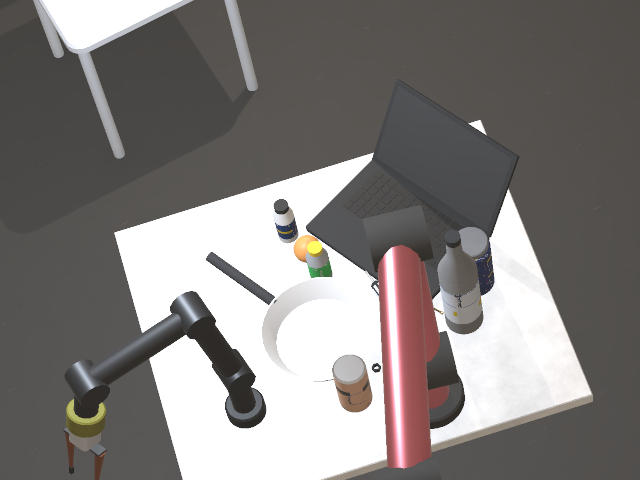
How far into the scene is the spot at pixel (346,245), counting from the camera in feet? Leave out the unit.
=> 15.0
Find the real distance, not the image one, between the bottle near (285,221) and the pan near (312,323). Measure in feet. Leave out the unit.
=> 0.7
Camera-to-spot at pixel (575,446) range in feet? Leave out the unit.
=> 16.4
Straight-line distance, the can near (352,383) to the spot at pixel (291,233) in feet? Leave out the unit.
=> 1.4
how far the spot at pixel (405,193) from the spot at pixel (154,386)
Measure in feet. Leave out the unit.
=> 3.1
